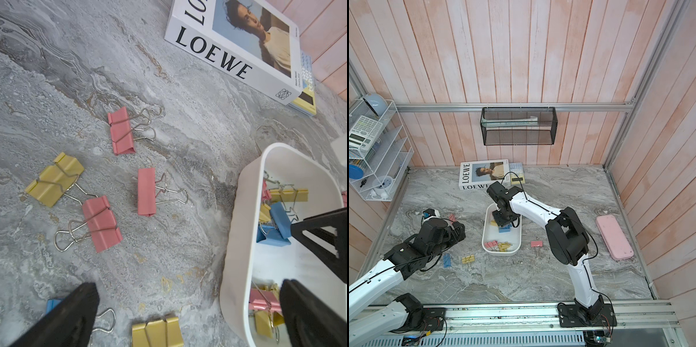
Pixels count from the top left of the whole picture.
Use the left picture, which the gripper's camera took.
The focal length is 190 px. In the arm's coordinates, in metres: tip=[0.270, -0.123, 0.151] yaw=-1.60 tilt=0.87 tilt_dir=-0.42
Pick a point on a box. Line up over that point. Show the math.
Box: pixel (234, 240)
Spot straight below the gripper: (136, 263)
Error right in the picture ≈ 0.113 m
Error up in the picture ≈ 0.023 m
Picture right, in the arm's axes = (cos(yaw), sin(yaw)) = (cos(-1.60), sin(-1.60)) = (-0.029, -1.000)
Picture up, in the arm's axes = (-sin(yaw), cos(yaw)) = (1.000, -0.029)
Move = error right * picture right + error up * picture up = 0.113 * (-0.029, -1.000) + 0.023 * (1.000, -0.029) = (0.020, -0.114) m
New position = tip + move = (0.270, -0.123) + (0.020, -0.114) = (0.290, -0.237) m
Distance to move = sqrt(0.020^2 + (-0.114)^2) = 0.116 m
Lined up to begin with (within 0.02 m)? 0.116 >= 0.02, so no
